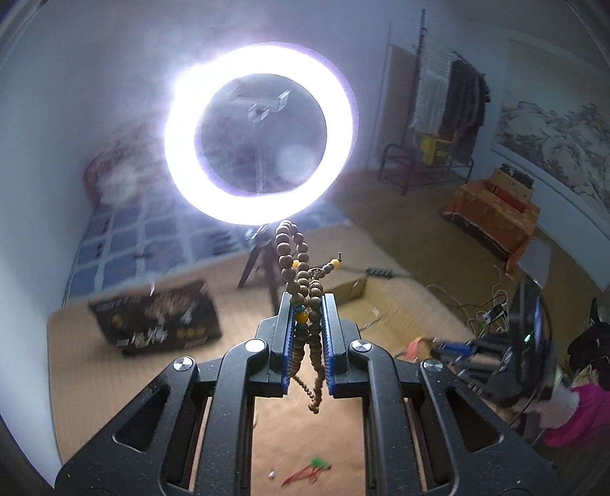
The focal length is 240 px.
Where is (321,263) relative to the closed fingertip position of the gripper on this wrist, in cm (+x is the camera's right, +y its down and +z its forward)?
(4.2, 2.4, 48.9)

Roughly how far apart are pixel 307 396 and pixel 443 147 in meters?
2.377

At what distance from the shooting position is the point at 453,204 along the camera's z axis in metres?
1.506

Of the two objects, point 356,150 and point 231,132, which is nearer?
point 231,132

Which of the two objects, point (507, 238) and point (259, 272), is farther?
point (507, 238)

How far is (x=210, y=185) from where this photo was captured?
11.91 inches

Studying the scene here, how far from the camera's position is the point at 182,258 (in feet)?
1.948

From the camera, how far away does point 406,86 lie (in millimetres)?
1819

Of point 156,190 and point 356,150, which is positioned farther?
point 356,150

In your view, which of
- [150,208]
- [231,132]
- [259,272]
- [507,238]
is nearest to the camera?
[231,132]

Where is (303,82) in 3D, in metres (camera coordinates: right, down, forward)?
(-0.004, -0.203, 0.253)

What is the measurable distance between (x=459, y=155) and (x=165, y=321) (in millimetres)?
2776

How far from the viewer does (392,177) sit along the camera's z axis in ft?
6.996

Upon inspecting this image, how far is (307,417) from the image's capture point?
30.9 centimetres

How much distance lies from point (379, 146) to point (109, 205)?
7.390 ft

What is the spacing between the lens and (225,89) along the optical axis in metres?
0.231

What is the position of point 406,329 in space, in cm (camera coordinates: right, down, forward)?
(20.4, 18.0, 42.1)

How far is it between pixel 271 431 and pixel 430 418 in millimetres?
358

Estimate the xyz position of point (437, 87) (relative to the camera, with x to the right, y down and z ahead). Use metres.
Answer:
(1.140, -1.332, 1.483)

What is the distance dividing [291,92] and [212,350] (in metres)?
0.453

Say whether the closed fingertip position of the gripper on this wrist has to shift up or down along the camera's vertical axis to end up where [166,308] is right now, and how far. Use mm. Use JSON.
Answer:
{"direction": "down", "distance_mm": 79}

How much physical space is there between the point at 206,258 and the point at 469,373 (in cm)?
62.9

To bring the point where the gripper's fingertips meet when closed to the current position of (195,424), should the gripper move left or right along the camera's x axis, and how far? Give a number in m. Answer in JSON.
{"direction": "left", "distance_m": 0.035}

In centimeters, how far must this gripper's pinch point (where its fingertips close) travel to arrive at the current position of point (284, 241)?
3.6

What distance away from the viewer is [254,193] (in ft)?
1.124

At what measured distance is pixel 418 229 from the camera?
1.445 meters

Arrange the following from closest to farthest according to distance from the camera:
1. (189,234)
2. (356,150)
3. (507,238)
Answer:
(189,234) < (507,238) < (356,150)
